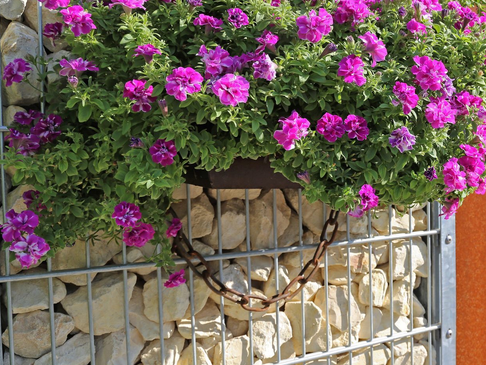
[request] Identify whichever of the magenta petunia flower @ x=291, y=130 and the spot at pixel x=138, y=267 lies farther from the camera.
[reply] The spot at pixel x=138, y=267 is further.
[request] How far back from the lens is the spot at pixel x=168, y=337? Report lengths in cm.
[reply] 142.1 centimeters from the camera.
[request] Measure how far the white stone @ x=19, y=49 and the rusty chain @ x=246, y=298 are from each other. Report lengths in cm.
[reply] Roughly 53.8 centimeters in a straight line.
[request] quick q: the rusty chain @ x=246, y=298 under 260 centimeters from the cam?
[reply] Yes
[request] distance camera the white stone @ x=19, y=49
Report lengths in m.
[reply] Approximately 1.292 meters.
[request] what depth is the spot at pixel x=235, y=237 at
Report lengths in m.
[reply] Depth: 1.477 meters.
